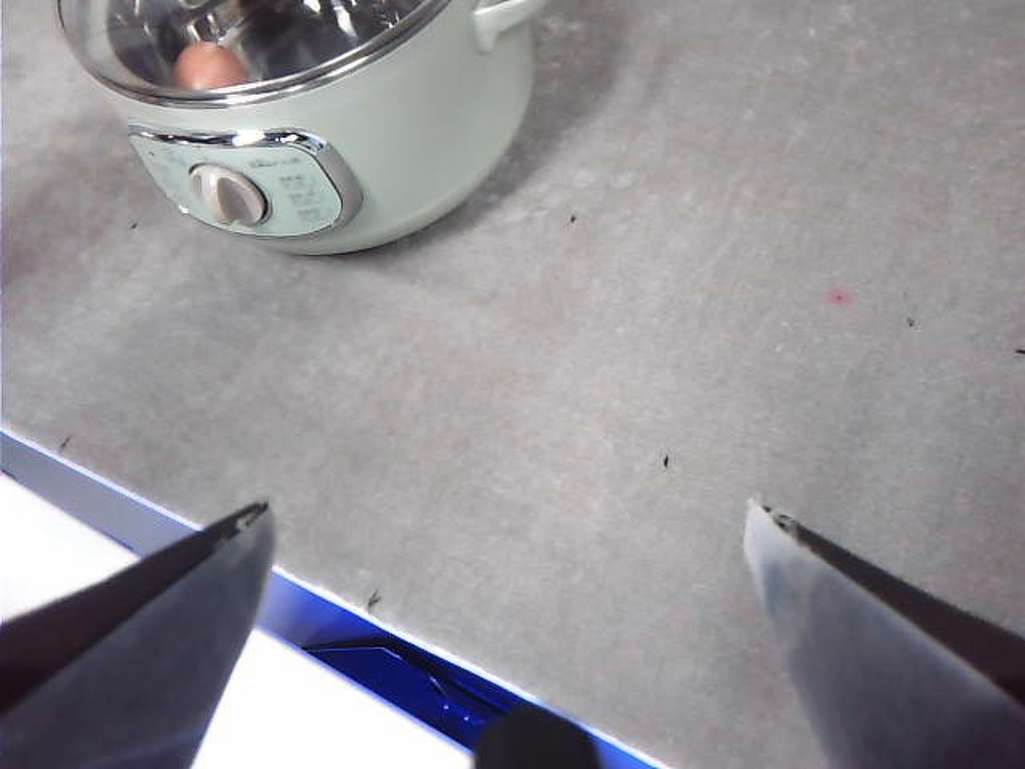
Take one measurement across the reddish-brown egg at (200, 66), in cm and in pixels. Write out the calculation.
Actual size ~ 3.7 cm
Opposite edges: (175, 71), (238, 59)
Apparent size = sqrt((238 - 175)**2 + (71 - 59)**2) = 64 px
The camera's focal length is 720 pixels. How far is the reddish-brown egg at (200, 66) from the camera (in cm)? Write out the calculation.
Distance = focal length * actual size / apparent size = 720 * 3.7 / 64 = 41.6 cm
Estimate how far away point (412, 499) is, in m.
0.375
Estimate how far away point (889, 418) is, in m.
0.355
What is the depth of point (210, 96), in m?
0.331
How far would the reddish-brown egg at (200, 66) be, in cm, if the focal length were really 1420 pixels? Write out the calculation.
Distance = focal length * actual size / apparent size = 1420 * 3.7 / 64 = 82.1 cm
